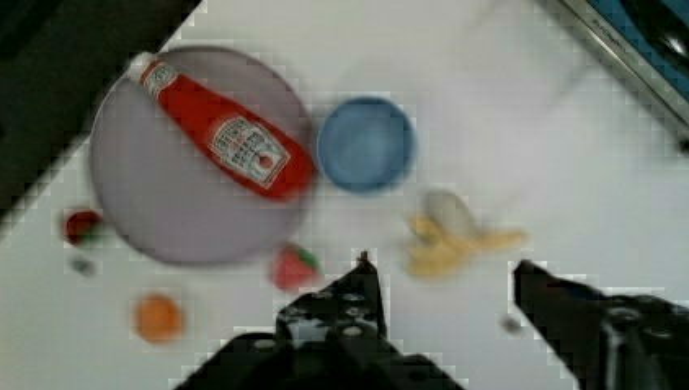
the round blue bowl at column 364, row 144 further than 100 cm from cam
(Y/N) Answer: N
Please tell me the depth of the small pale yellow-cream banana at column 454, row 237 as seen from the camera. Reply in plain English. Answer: About 55.7 cm from the camera.
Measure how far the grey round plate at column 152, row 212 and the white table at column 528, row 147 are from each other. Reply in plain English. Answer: Looks like 43.1 cm.
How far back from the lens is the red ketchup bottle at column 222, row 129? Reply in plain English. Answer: Estimated at 53.3 cm.
